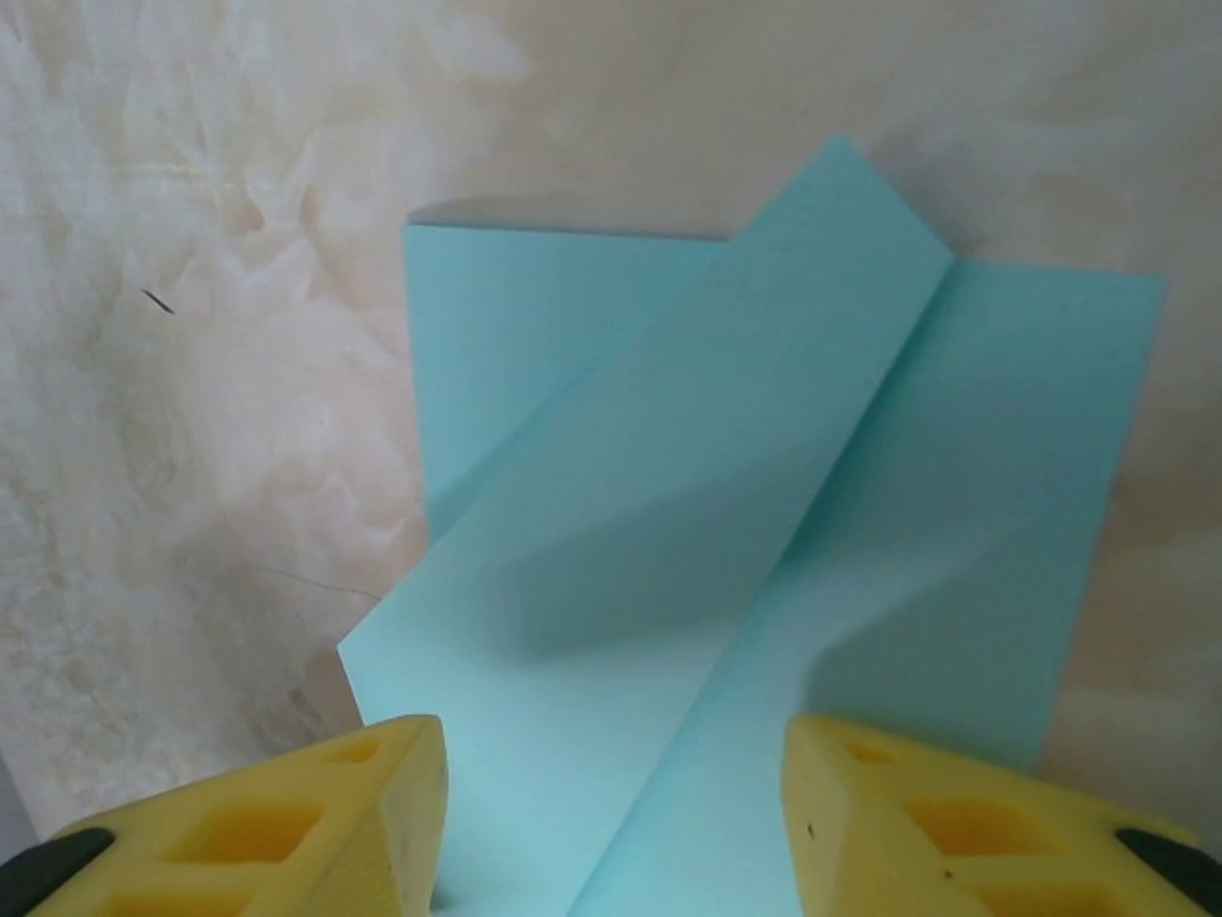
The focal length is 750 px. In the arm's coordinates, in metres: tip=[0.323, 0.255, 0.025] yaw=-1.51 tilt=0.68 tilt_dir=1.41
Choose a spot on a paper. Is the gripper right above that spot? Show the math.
Paper: at (762, 535)
Where the gripper would land: (684, 691)
Gap right in the image ~ 0.011 m
Gap up in the image ~ 0.026 m
Image right, in the arm's axes = (cos(yaw), sin(yaw)) = (cos(-1.51), sin(-1.51)) = (0.061, -0.998)
Image up, in the arm's axes = (-sin(yaw), cos(yaw)) = (0.998, 0.061)
Move = gap right * image right + gap up * image up = 0.011 * (0.061, -0.998) + 0.026 * (0.998, 0.061) = (0.027, -0.009) m
New position = tip + move = (0.323, 0.255) + (0.027, -0.009) = (0.350, 0.246) m
Distance to move = sqrt(0.027**2 + (-0.009)**2) = 0.028 m
Lined up (within 0.02 m)? 0.028 >= 0.02, so no
